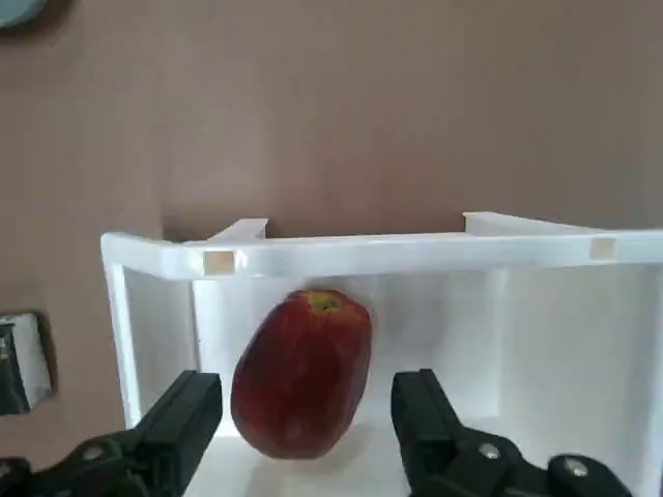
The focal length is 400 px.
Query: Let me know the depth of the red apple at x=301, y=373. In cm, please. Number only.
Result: 18.5
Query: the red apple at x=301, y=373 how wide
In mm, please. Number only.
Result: 65
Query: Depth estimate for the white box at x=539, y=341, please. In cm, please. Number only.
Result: 22.6
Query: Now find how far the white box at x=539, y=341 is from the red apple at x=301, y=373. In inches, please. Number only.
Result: 5.4
